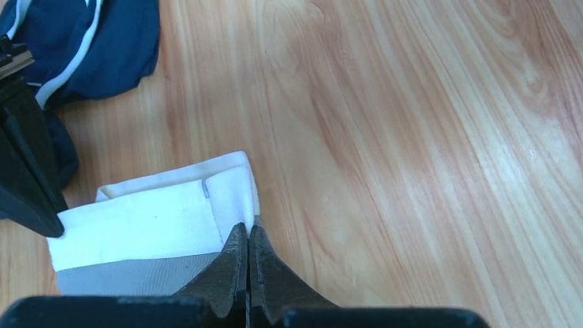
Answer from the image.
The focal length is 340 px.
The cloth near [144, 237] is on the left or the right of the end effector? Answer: left
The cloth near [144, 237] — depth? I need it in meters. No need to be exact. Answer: 0.19 m
